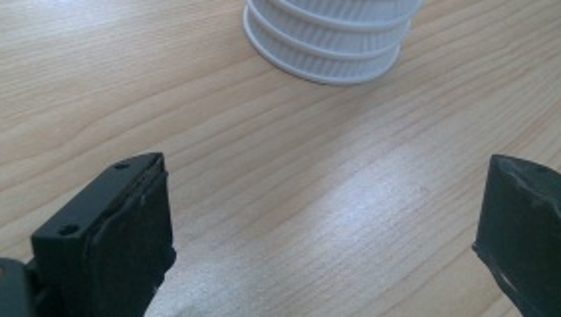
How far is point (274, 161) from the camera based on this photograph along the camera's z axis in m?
0.165

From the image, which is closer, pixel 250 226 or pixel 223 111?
pixel 250 226

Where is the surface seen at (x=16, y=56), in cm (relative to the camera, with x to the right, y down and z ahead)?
(-10.7, -4.1, 18.1)

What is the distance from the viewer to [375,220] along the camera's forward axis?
0.154 meters

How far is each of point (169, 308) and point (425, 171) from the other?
109mm

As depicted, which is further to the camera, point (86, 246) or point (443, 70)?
point (443, 70)

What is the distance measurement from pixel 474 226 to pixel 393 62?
8.7 centimetres

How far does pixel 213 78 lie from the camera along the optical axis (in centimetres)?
18.8

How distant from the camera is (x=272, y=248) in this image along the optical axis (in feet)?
0.467

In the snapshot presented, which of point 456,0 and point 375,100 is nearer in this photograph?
point 375,100

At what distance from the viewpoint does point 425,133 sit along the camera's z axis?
184 mm

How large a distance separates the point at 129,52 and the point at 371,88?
0.355 feet

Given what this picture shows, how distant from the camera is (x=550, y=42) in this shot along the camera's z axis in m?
0.241

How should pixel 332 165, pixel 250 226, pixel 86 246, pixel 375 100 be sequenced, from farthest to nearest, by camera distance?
pixel 375 100
pixel 332 165
pixel 250 226
pixel 86 246

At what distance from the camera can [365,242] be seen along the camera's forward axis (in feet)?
0.486

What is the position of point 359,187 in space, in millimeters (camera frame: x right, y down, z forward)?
(30, 11, 162)

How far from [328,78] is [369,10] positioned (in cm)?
3.5

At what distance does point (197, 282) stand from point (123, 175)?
0.055 metres

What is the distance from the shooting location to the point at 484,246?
9.9 centimetres

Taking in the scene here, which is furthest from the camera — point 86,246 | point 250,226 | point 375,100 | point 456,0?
point 456,0

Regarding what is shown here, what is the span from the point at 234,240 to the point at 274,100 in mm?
69

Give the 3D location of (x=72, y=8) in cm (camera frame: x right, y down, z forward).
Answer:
(-9.5, -6.8, 20.4)

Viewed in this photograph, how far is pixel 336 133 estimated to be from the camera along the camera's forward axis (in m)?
0.178
